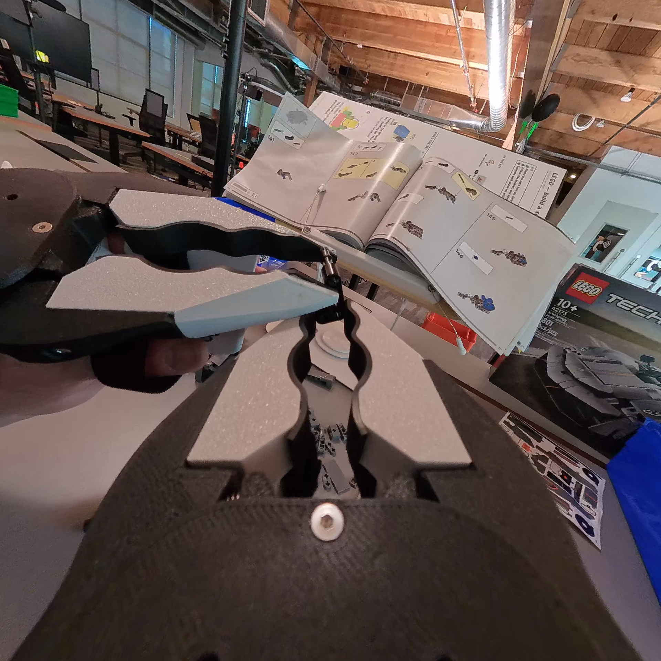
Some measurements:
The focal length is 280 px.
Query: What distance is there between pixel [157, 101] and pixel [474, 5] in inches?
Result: The distance separating pixel [157, 101] and pixel [474, 5] is roughly 175.0 inches.
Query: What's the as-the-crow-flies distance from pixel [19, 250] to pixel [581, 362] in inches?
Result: The 3D distance between pixel [19, 250] and pixel [581, 362] comes to 26.4 inches.
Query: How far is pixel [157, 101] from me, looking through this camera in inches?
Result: The depth at pixel [157, 101] is 165.1 inches.
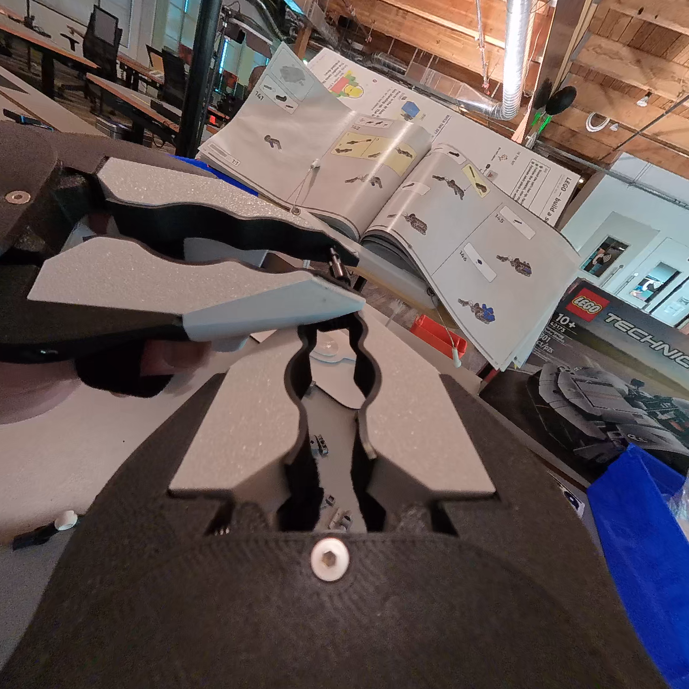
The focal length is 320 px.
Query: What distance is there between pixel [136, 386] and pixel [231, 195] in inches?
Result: The distance separating pixel [136, 386] and pixel [231, 195] is roughly 3.2 inches.
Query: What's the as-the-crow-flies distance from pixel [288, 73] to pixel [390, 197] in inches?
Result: The 3D distance between pixel [288, 73] and pixel [390, 197] comes to 9.1 inches.
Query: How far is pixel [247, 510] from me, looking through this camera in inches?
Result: The depth at pixel [247, 510] is 2.3 inches.
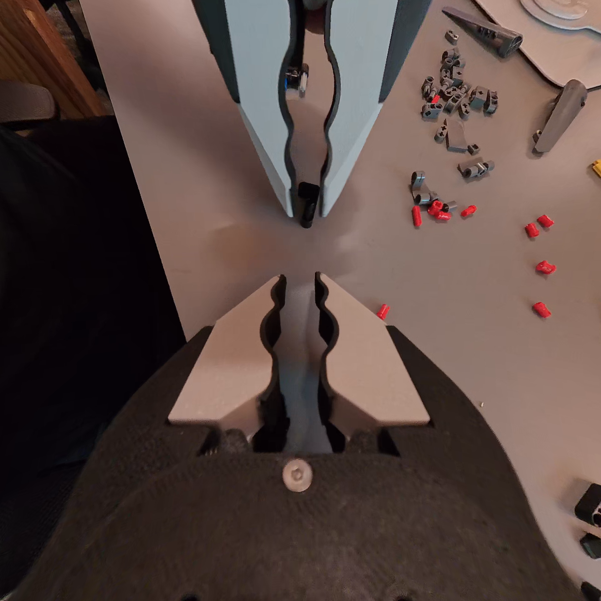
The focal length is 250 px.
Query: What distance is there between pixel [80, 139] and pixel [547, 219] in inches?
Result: The distance separating pixel [80, 139] and pixel [547, 219] is roughly 19.8 inches.
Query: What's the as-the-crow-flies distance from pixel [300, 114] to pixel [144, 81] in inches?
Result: The 3D distance between pixel [300, 114] and pixel [144, 81] comes to 5.0 inches.
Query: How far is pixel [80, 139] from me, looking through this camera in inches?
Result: The depth at pixel [80, 139] is 12.5 inches.
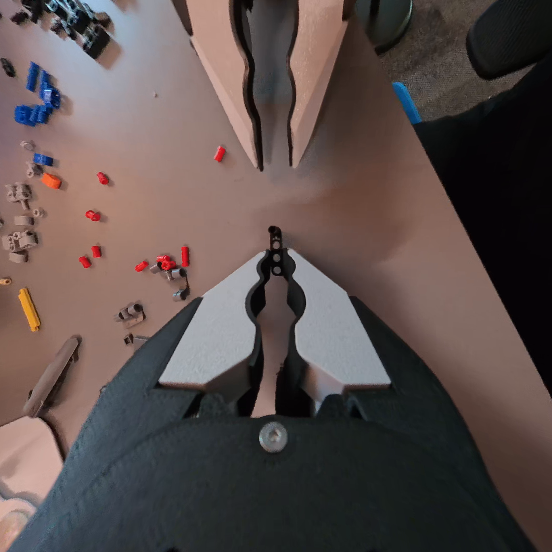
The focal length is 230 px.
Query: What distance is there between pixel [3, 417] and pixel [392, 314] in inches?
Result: The distance separating pixel [3, 417] and pixel [392, 314] is roughly 15.8 inches.
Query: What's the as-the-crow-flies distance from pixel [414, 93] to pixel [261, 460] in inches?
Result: The 3D distance between pixel [414, 93] and pixel [261, 460] comes to 44.0 inches.
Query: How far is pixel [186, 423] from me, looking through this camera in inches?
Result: The depth at pixel [186, 423] is 2.0 inches.
